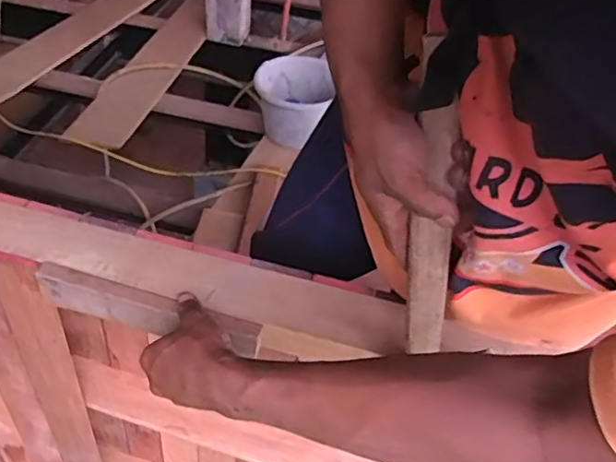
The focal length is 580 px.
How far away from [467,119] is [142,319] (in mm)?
363

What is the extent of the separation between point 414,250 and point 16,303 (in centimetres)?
44.0

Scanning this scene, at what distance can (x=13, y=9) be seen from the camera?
2393 mm

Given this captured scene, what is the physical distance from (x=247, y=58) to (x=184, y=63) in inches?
10.91

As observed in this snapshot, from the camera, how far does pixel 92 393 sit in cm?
79.6

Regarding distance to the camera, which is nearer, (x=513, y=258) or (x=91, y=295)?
(x=513, y=258)

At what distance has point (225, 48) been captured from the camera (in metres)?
2.231

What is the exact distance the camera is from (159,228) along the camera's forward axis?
153.1cm

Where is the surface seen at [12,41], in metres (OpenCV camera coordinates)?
(-1.287, -0.829, 2.441)

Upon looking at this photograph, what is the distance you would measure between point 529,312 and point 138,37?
2.202 m

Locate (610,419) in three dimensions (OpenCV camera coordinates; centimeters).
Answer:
(14.5, 9.1, 29.7)

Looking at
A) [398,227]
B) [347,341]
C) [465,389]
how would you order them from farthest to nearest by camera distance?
[347,341], [398,227], [465,389]

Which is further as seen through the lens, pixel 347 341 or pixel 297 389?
pixel 347 341

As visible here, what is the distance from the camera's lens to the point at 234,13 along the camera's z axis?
2.167 meters

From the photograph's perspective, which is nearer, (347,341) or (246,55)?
(347,341)

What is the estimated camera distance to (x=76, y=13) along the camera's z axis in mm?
2268

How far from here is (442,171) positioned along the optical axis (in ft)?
1.476

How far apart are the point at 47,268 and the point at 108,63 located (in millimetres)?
1899

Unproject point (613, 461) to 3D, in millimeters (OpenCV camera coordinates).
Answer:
(152, 115, 307)

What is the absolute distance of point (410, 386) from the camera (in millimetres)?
375

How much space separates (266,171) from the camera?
5.517ft

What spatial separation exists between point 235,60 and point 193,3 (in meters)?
0.346

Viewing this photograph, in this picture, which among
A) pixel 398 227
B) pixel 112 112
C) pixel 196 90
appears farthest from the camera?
pixel 196 90
